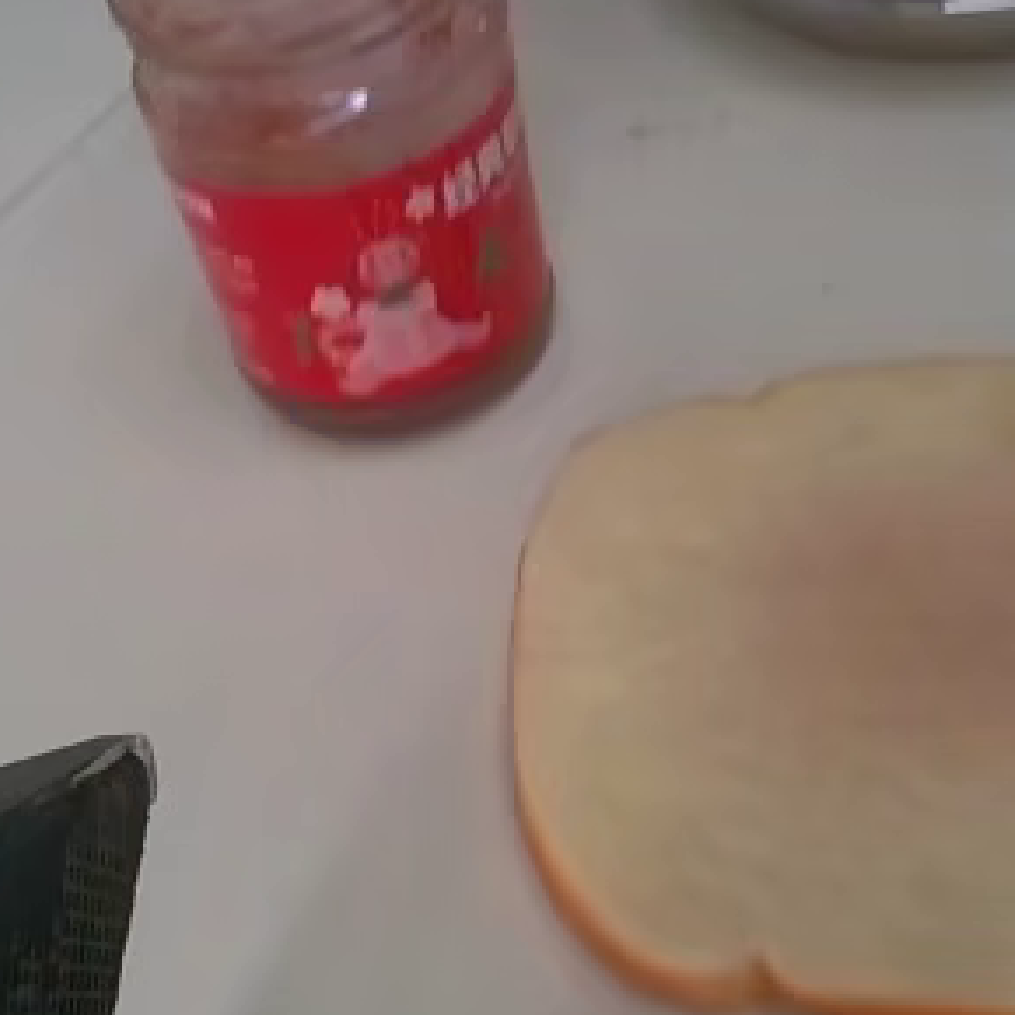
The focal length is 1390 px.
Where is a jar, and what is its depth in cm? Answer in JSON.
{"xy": [309, 1], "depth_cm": 18.3}
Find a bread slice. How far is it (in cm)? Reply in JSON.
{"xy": [845, 614], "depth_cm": 18.9}
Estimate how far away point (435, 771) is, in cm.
19.7
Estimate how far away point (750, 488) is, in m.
0.205
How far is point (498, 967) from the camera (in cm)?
17.8
